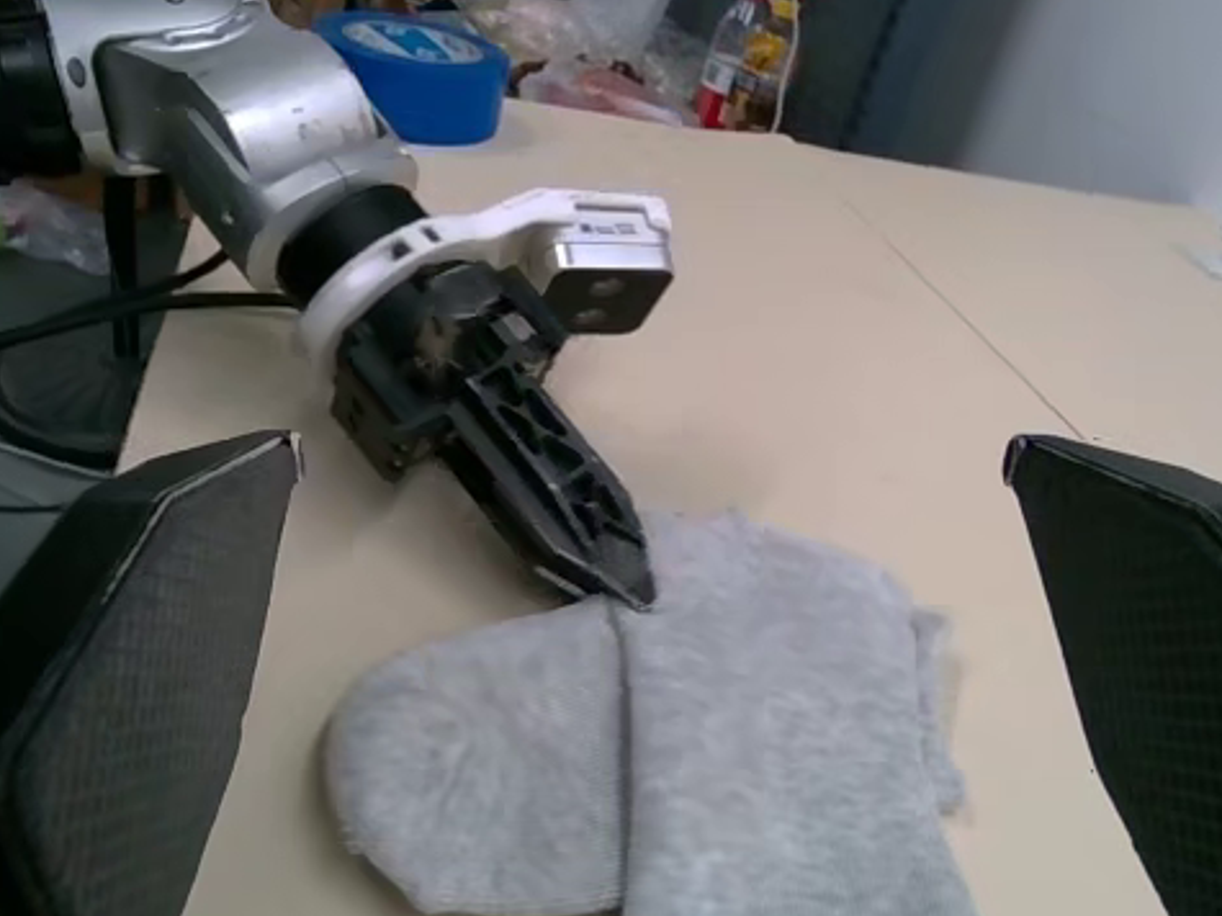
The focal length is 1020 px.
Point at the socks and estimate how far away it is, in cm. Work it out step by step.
Pixel: (729, 783)
Opposite edges: (325, 762), (953, 762)
Size in the image = 953 - 325 = 628 px
Actual size ≈ 14.8 cm
Distance = focal length × actual size / size in the image = 1020 × 14.8 / 628 = 24.0 cm
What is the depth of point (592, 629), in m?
0.247
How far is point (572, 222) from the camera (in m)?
0.299
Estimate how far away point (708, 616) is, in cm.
26.1
